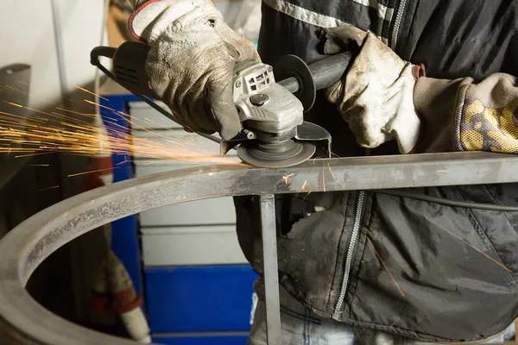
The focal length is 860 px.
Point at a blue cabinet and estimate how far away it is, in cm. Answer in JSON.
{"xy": [180, 276], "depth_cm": 232.0}
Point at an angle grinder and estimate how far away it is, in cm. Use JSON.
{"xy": [251, 101], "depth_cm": 113.7}
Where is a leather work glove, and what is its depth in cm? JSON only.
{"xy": [375, 90], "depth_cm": 120.3}
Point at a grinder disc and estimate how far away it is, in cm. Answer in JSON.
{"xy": [275, 153], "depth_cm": 116.7}
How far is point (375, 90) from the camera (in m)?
1.20
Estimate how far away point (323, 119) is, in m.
1.34
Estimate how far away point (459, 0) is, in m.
1.18
